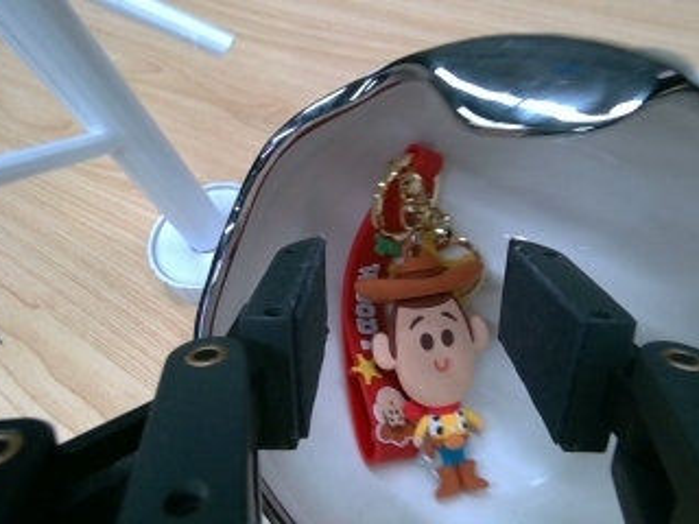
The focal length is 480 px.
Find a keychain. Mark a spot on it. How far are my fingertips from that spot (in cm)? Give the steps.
Where the fingertips would meet: at (414, 298), depth ≈ 11.2 cm
Keychain: at (413, 343), depth ≈ 14.1 cm
Forward = object depth - fingertip depth = 14.1 - 11.2 = 2.9 cm
Right of the fingertips ≈ 0.2 cm
Down from the fingertips ≈ 1.6 cm
Straight-line distance = sqrt(forward^2 + right^2 + down^2) = sqrt(2.9^2 + 0.2^2 + 1.6^2) = 3.3 cm
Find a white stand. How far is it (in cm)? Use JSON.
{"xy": [38, 27], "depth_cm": 12.1}
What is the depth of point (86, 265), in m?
0.239
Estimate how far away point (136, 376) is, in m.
0.204
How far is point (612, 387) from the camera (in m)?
0.075
